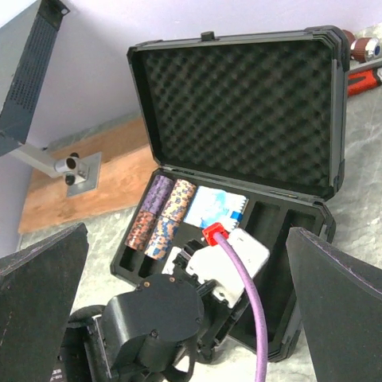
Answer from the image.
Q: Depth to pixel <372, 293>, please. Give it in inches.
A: 3.0
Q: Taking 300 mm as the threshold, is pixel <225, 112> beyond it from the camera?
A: yes
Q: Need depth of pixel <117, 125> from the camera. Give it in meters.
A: 0.854
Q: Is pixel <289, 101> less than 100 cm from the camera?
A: yes
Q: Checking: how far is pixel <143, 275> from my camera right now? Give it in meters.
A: 0.582
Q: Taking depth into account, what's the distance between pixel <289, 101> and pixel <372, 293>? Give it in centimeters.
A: 39.4
